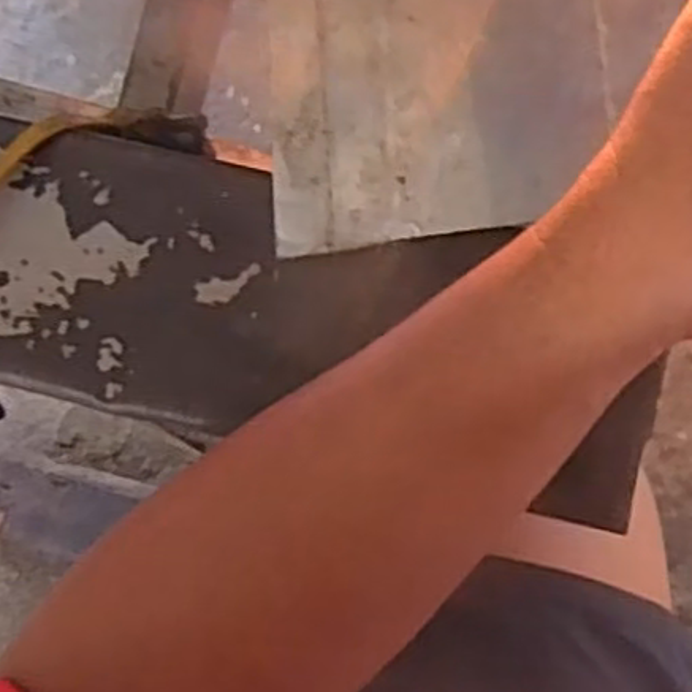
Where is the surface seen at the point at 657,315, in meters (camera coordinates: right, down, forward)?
(0.083, -0.008, 0.261)

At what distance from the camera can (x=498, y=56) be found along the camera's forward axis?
0.349 m

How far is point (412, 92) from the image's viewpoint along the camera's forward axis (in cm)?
35.5

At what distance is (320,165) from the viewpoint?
1.178 feet

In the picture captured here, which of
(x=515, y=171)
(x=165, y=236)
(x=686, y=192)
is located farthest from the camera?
(x=165, y=236)

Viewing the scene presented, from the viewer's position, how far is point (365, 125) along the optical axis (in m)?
0.358

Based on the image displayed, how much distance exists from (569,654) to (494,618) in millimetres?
38

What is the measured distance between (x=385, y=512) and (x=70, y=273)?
16.1cm

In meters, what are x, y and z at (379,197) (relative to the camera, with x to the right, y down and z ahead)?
(0.012, -0.053, 0.354)

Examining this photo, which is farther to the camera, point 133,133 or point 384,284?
point 133,133

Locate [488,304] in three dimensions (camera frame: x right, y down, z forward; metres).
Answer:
(0.040, -0.012, 0.276)

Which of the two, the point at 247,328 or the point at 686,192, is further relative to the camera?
the point at 247,328

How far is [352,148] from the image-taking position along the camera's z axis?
1.175 feet

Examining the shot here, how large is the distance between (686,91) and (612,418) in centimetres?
13.2

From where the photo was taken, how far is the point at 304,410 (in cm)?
30.6

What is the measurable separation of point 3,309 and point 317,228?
0.122 meters

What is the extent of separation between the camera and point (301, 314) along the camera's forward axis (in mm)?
368

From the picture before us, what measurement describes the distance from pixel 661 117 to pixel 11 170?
0.245 metres

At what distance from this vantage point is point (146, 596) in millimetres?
313

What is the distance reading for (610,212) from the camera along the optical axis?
0.838 ft

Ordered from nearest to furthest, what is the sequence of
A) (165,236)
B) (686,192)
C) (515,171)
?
1. (686,192)
2. (515,171)
3. (165,236)

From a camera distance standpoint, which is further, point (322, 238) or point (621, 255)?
point (322, 238)

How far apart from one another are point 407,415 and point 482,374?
24mm
